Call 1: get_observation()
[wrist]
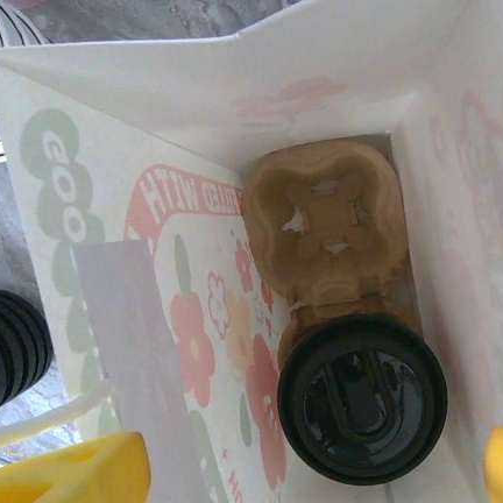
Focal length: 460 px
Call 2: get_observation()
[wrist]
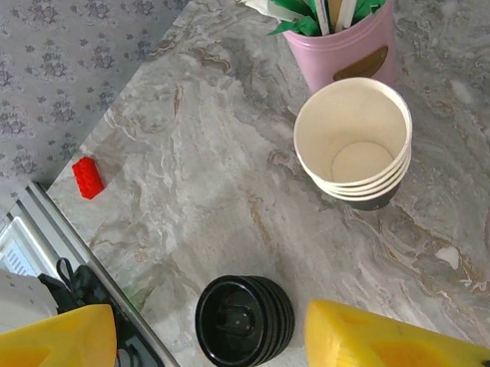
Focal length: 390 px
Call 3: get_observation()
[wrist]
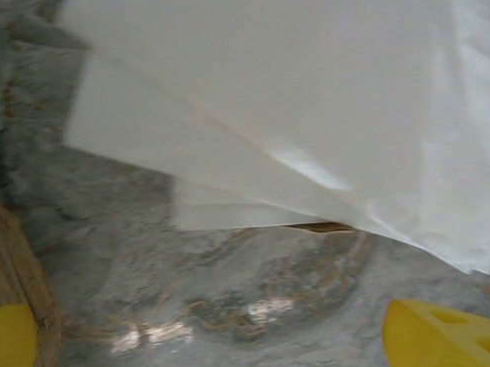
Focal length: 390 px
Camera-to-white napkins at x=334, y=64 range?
15.0 centimeters, roughly.
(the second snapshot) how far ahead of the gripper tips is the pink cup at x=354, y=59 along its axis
The pink cup at x=354, y=59 is 31.3 centimeters ahead.
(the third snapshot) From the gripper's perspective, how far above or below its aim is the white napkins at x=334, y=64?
That's 4.6 centimeters up, gripper frame.
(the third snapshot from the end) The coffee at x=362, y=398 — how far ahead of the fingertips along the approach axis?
It's 11.2 centimeters.
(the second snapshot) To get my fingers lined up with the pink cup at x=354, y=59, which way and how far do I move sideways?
Just about 14.3 centimeters right.
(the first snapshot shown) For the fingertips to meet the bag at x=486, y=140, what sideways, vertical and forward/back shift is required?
The fingertips need to go 4.9 centimeters right, 5.3 centimeters up and 6.4 centimeters forward.
